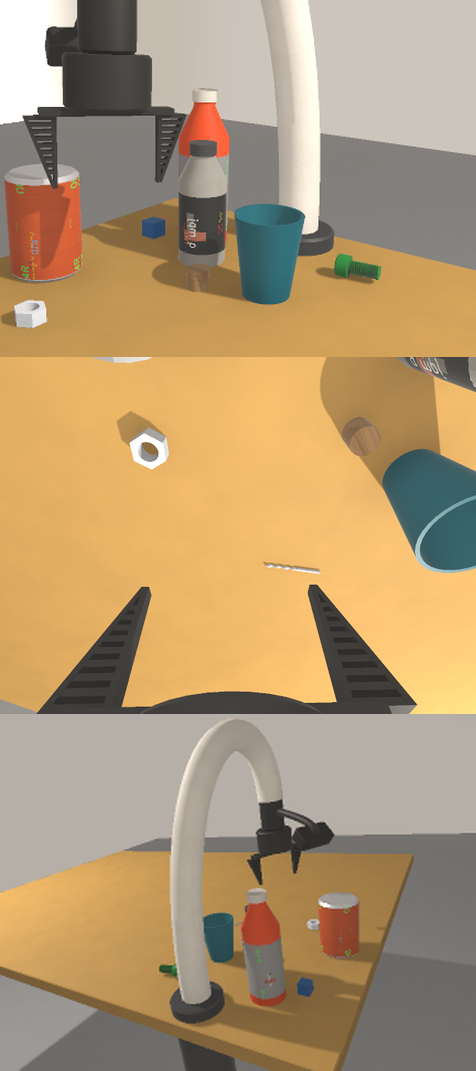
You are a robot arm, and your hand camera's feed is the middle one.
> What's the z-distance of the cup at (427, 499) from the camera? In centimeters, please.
18.5cm
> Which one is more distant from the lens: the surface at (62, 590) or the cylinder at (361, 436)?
The surface at (62, 590)
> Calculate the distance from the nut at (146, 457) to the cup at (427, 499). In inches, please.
8.2in
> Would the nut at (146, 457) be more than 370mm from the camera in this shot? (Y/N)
N
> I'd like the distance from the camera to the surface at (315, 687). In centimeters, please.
53.0cm
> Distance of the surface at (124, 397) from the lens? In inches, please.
8.2in
